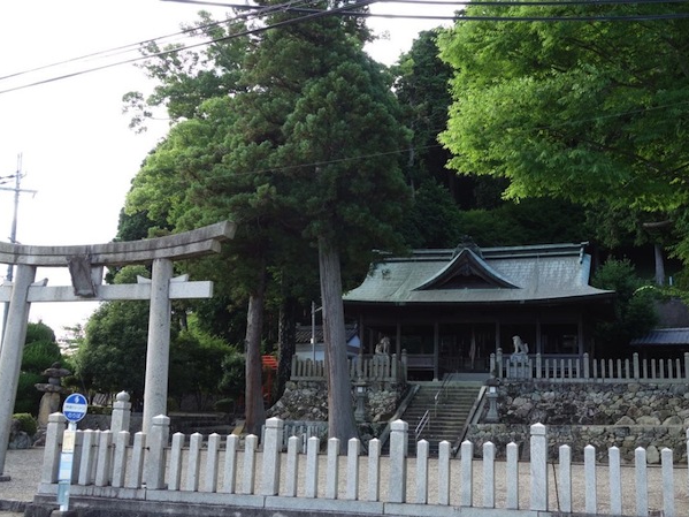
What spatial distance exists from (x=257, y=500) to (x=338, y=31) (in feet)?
47.2

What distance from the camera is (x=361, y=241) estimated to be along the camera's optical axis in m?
19.6

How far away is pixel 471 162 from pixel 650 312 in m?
23.6

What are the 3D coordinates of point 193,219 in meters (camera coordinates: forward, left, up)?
(21.48, 4.54, 1.18)

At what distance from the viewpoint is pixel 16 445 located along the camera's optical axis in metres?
19.8

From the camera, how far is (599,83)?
9.92m

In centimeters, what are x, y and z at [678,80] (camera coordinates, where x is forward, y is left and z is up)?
(1004, -470, 251)

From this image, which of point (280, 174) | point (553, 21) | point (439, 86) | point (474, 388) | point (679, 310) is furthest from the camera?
point (439, 86)

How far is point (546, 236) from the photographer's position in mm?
44688

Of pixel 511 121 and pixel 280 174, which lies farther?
pixel 280 174

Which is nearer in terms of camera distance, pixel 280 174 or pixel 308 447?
pixel 308 447

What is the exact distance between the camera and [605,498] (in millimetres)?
9812

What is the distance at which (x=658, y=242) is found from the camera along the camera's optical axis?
36.0 meters

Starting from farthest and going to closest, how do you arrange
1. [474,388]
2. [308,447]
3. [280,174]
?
[474,388], [280,174], [308,447]

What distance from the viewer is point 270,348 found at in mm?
38572

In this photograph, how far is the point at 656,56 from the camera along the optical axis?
10310mm

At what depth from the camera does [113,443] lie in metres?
9.80

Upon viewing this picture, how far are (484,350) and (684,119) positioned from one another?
20.6 meters

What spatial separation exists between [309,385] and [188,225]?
23.3ft

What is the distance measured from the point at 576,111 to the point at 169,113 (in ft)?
59.6

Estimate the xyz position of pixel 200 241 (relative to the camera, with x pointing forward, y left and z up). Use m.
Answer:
(12.44, 2.51, 0.30)

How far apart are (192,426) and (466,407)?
10275mm

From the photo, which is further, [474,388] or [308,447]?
[474,388]
